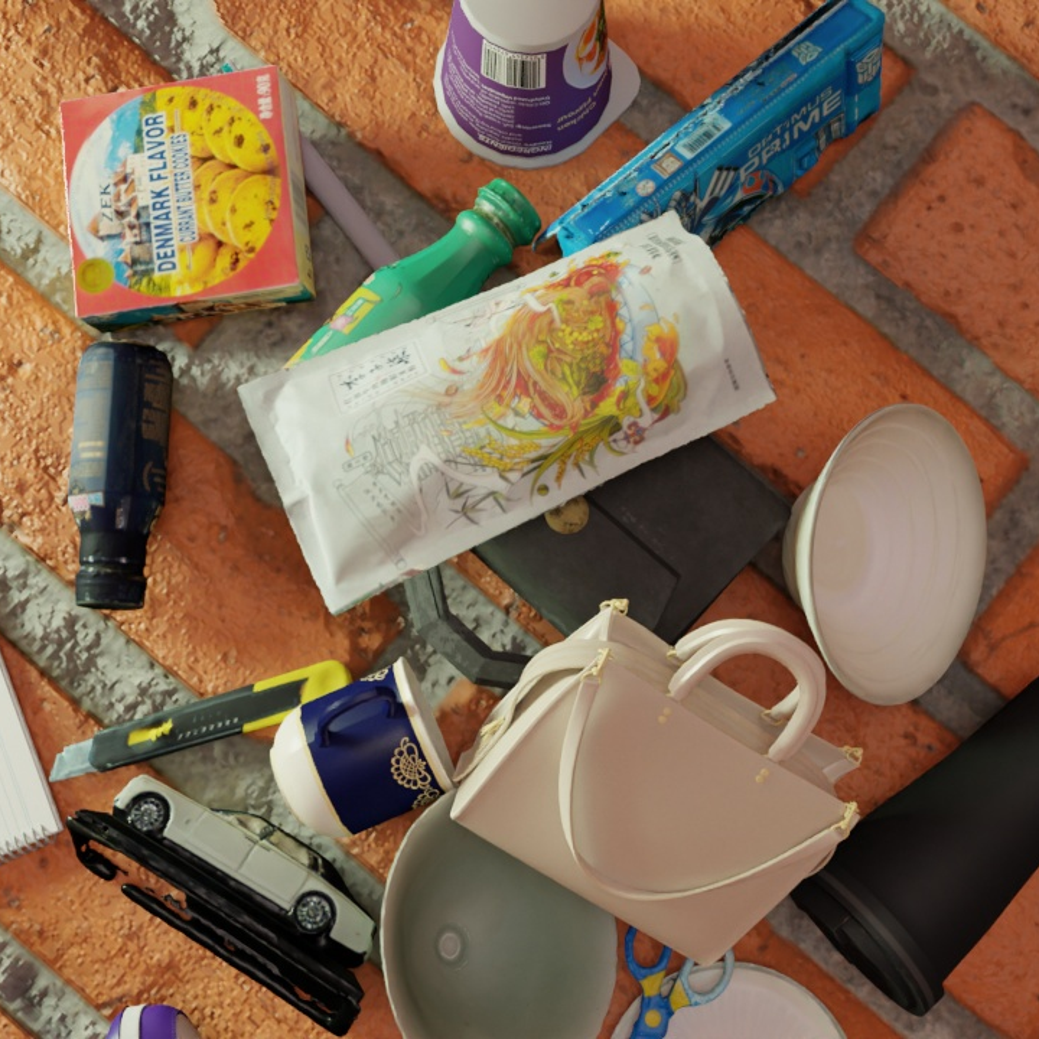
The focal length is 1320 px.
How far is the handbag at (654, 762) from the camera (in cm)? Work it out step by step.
Edge pixels: (524, 668), (833, 853)
Real span ~ 19.2 cm
Span in the image = sqrt((833 - 524)**2 + (853 - 668)**2) = 360 px
Depth = focal length * real span / span in the image = 1320 * 19.2 / 360 = 70.4 cm
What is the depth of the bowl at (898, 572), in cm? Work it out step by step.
Edge pixels: (886, 406), (886, 705)
Real span ~ 17.8 cm
Span in the image = 705 - 406 = 299 px
Depth = focal length * real span / span in the image = 1320 * 17.8 / 299 = 78.6 cm
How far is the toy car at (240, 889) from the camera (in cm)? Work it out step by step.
Edge pixels: (68, 818), (360, 1010)
Real span ~ 20.1 cm
Span in the image = sqrt((360 - 68)**2 + (1010 - 818)**2) = 349 px
Depth = focal length * real span / span in the image = 1320 * 20.1 / 349 = 76.0 cm
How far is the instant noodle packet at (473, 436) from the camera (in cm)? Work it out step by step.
Edge pixels: (283, 511), (745, 317)
Real span ~ 27.4 cm
Span in the image = sqrt((745 - 283)**2 + (511 - 317)**2) = 501 px
Depth = focal length * real span / span in the image = 1320 * 27.4 / 501 = 72.2 cm
